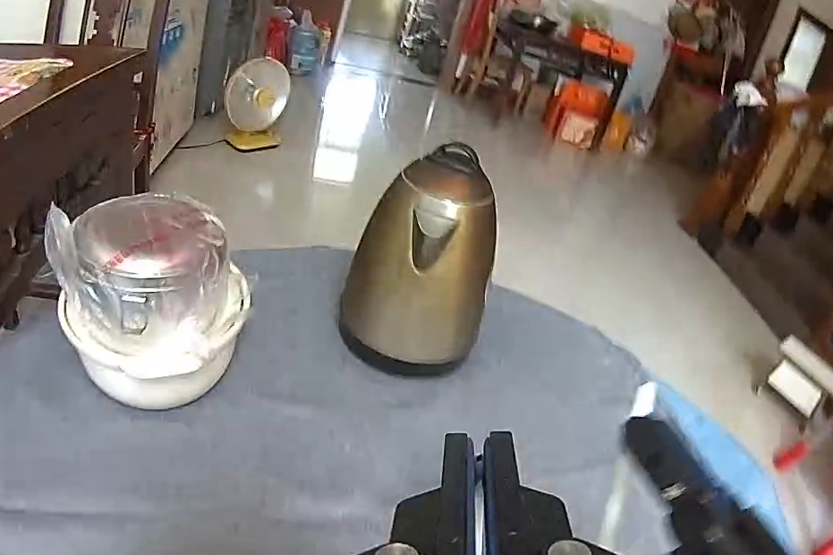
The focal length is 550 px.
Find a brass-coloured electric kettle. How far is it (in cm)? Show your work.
Location: (420, 265)
Endpoints: (358, 242), (491, 273)
Size in pixels = √((491 − 358)² + (273 − 242)²) = 137 px
Physical size ≈ 13.5 cm
Distance = focal length × physical size / size in pixels = 550 × 13.5 / 137 = 54.2 cm
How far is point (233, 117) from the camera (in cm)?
212.7
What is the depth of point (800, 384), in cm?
166.7
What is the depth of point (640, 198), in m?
3.243
